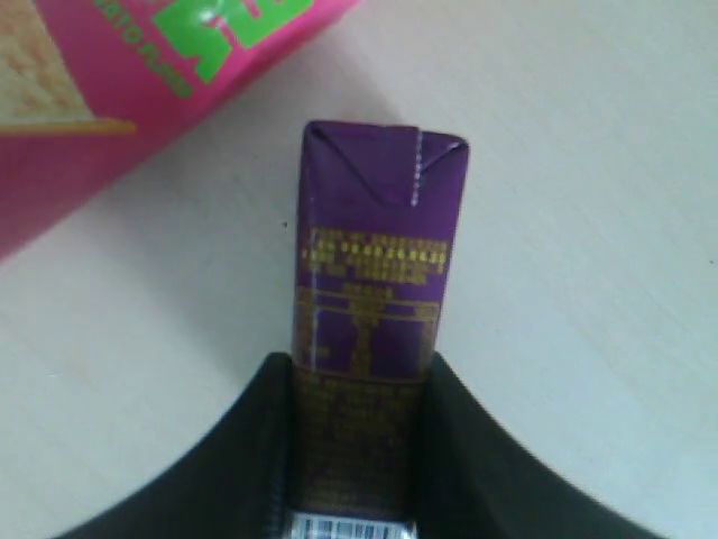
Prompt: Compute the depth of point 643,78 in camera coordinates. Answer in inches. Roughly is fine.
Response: 6 in

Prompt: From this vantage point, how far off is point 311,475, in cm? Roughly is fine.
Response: 7 cm

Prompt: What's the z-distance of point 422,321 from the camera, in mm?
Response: 93 mm

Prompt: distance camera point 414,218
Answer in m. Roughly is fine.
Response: 0.09 m

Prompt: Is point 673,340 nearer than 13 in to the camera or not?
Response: Yes

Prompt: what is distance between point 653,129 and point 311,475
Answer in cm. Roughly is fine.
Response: 14 cm

